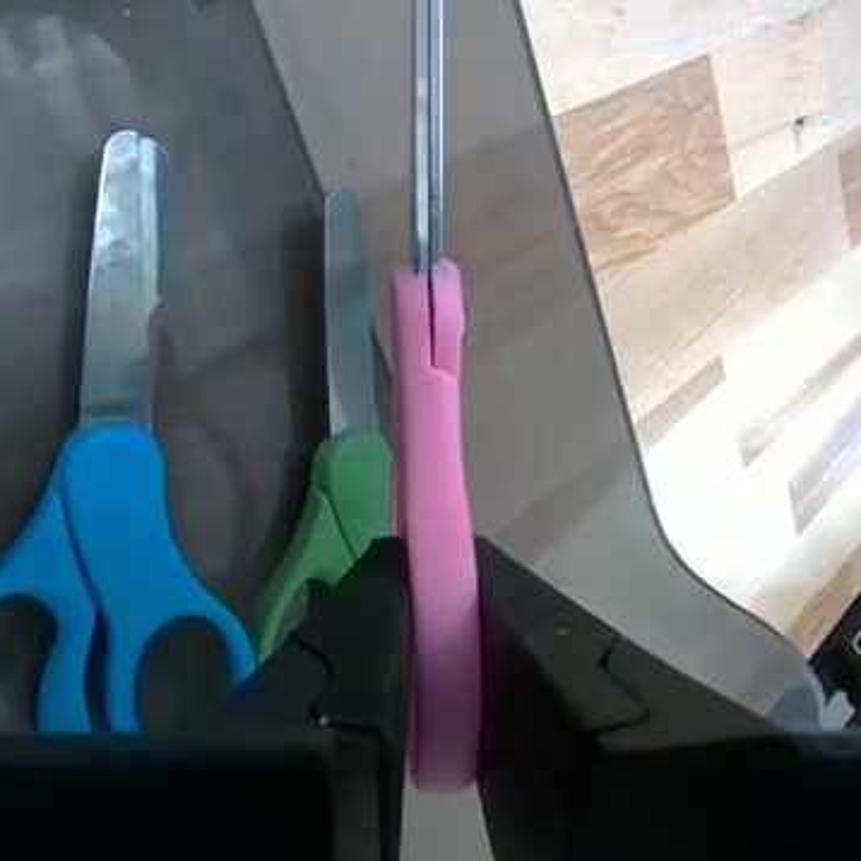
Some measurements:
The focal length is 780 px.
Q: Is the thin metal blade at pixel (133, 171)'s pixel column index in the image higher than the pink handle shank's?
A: no
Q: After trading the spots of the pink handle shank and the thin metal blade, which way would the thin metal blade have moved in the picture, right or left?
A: right
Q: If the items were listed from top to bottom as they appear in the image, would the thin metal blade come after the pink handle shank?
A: no
